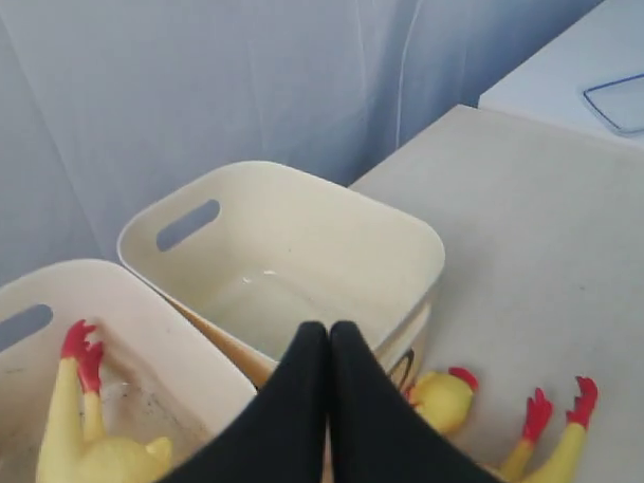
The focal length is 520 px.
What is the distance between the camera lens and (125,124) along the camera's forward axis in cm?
56.1

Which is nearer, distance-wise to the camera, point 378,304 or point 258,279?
point 378,304

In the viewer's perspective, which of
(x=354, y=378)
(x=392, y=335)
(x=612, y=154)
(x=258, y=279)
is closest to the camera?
(x=354, y=378)

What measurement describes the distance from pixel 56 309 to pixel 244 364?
0.582 feet

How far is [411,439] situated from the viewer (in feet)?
0.240

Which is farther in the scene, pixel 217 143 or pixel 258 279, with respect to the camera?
pixel 217 143

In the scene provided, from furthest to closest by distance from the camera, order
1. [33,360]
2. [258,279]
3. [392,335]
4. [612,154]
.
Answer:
[612,154], [258,279], [33,360], [392,335]

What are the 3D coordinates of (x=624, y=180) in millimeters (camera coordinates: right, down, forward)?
(405, -82, 699)

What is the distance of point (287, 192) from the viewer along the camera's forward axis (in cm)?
52.2

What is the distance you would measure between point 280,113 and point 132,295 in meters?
0.416

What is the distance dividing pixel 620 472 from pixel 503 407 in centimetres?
9.3

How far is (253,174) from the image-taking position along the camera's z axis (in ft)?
1.720

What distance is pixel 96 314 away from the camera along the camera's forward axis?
1.410 feet

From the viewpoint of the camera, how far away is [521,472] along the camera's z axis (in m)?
0.398

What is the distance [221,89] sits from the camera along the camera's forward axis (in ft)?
2.094

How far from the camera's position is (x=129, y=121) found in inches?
22.17

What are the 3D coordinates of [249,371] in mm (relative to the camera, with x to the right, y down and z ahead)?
(-49, 87, 356)

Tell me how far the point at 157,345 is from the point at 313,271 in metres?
0.194

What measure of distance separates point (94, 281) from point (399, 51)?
2.082ft

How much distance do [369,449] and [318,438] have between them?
0.010m

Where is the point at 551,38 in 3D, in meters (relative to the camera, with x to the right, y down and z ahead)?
(0.599, -0.531, 1.348)

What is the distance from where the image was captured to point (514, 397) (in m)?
0.459

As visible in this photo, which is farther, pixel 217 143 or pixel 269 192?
pixel 217 143
